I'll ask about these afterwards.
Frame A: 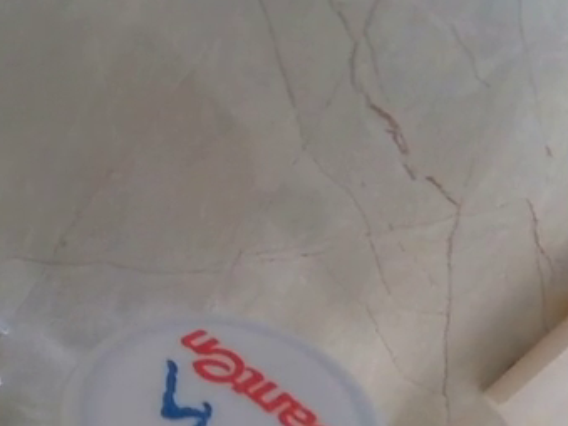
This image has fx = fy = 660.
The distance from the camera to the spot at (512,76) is 0.098 m.
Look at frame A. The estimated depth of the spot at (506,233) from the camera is 0.116 m.
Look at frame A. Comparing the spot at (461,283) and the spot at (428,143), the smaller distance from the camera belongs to the spot at (428,143).
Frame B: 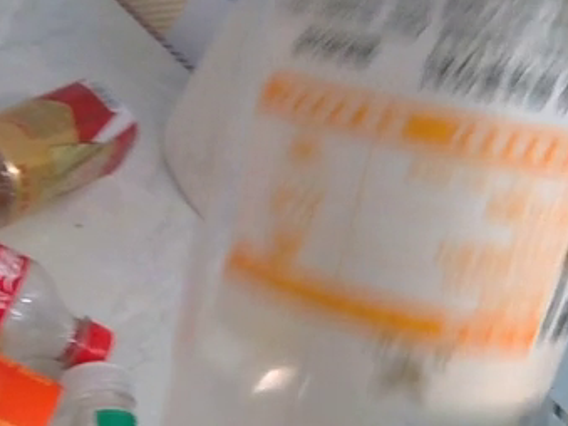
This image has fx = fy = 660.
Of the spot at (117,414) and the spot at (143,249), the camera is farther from the spot at (143,249).
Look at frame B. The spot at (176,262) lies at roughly 0.500 m from the camera.
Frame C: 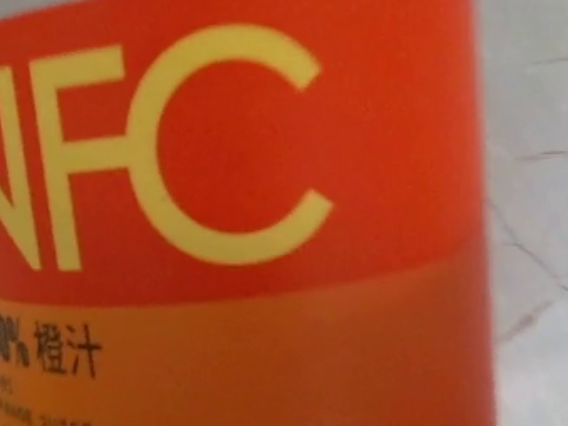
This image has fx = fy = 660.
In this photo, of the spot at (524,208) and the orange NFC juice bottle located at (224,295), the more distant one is the spot at (524,208).
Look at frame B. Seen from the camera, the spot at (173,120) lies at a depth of 0.583 m.
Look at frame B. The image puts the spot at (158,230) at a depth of 0.511 m.
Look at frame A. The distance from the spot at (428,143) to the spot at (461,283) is 0.032 m.
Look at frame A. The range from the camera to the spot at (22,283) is 0.074 m.
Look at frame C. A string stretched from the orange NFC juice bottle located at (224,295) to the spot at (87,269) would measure 0.012 m.
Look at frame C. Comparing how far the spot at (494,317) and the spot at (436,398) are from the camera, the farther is the spot at (494,317).
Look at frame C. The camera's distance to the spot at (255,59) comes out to 0.051 m.
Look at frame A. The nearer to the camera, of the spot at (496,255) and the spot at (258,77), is the spot at (258,77).
